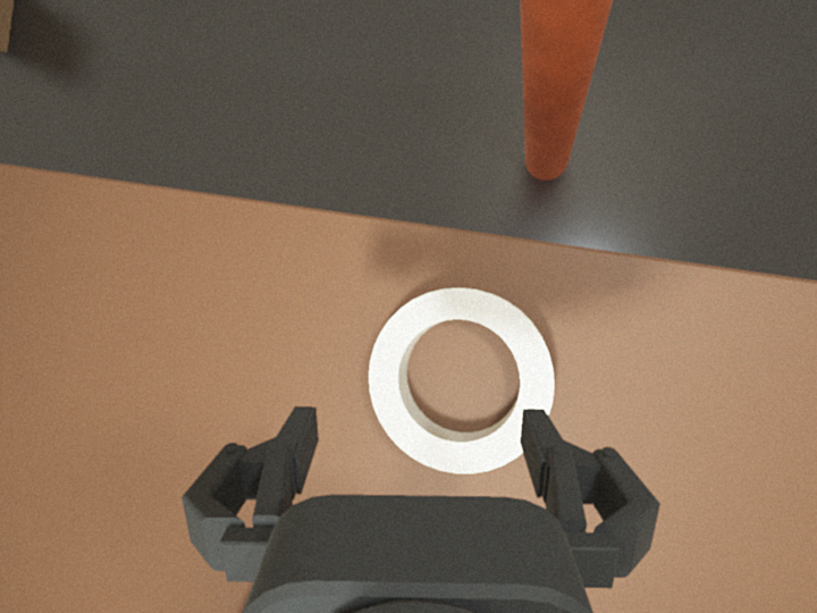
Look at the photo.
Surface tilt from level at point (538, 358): 0 degrees
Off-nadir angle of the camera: 14 degrees
